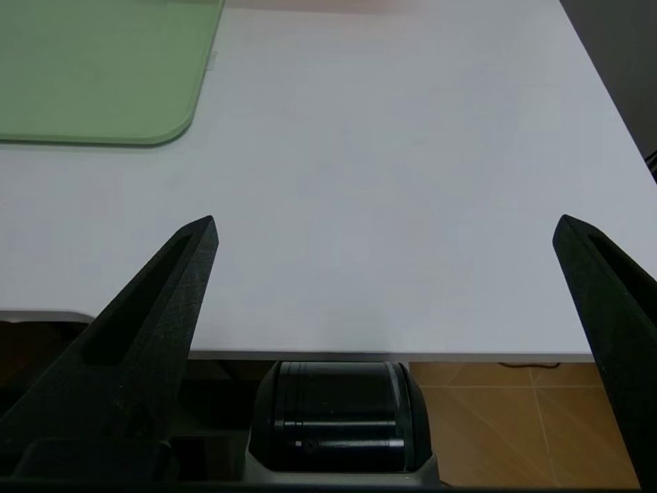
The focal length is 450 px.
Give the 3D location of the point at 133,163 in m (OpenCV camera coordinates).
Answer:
(-0.155, -0.066, 0.359)

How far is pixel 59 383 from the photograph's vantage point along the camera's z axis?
7.0 centimetres

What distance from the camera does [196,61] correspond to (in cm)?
43.1

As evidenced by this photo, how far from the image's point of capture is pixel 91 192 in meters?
0.341

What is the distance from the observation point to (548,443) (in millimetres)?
1007

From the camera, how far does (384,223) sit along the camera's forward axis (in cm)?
33.5

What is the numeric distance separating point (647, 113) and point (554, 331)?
76.8 cm

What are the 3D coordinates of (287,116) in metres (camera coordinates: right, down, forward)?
(-0.036, -0.116, 0.398)

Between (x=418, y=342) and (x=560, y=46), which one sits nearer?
(x=418, y=342)

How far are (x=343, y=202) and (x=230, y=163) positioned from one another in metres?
0.098

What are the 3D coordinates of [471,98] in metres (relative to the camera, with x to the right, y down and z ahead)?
(0.139, -0.143, 0.423)

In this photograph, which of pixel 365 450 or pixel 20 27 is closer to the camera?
pixel 365 450

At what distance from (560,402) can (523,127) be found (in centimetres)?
91.1

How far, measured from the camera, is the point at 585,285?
10.2 centimetres

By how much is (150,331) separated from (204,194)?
276 millimetres

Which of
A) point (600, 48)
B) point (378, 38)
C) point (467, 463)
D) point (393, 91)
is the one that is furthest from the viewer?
point (467, 463)

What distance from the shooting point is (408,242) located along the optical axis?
0.326m

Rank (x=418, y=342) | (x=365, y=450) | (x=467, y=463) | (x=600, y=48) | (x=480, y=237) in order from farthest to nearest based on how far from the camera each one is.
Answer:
(x=467, y=463) → (x=600, y=48) → (x=480, y=237) → (x=418, y=342) → (x=365, y=450)

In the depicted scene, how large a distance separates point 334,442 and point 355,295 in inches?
4.57

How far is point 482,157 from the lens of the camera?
0.378 meters

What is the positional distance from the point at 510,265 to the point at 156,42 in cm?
39.4

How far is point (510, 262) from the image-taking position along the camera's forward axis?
0.320m

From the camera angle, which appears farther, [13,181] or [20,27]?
[20,27]
